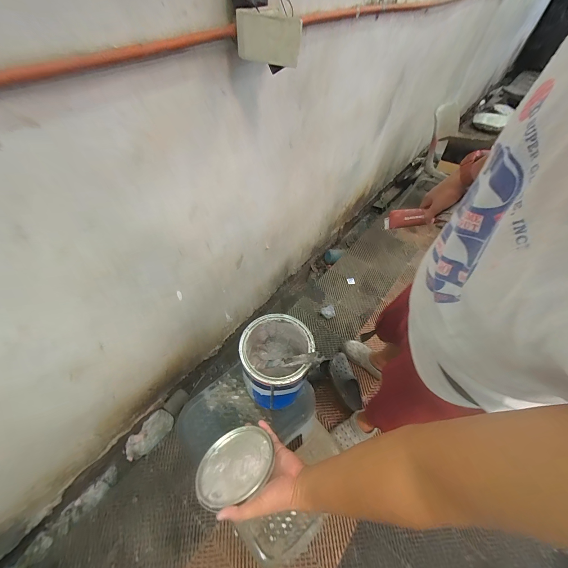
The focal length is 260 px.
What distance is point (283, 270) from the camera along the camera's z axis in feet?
5.34

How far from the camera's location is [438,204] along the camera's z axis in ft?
2.01

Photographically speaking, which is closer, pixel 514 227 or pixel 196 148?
pixel 514 227

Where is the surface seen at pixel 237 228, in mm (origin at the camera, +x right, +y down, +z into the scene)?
(-186, -222, 1042)

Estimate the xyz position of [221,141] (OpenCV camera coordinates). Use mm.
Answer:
(-190, -431, 783)

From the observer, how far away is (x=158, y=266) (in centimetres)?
80.3

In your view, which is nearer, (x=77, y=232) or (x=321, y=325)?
(x=77, y=232)

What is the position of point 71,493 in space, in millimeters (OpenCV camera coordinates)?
(-918, 905, 1120)

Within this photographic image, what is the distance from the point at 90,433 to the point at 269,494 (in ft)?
3.12

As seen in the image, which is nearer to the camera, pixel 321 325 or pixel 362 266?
pixel 321 325

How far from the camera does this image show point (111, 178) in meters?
0.59

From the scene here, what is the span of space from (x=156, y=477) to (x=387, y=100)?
7.156 ft

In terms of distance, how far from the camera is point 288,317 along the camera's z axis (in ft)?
2.04

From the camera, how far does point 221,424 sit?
65.1 cm

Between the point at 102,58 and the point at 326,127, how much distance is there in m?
0.95

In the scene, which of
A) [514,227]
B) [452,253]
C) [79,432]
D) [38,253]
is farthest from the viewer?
[79,432]

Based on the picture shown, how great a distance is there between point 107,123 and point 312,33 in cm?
66.8

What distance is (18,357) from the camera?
0.60m

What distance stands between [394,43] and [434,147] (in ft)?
2.69

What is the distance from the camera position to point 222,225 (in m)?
0.95

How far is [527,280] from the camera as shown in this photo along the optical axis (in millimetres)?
193

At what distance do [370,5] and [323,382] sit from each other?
1527mm

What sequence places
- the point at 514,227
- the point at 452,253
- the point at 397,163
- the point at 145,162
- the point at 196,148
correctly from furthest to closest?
the point at 397,163
the point at 196,148
the point at 145,162
the point at 452,253
the point at 514,227
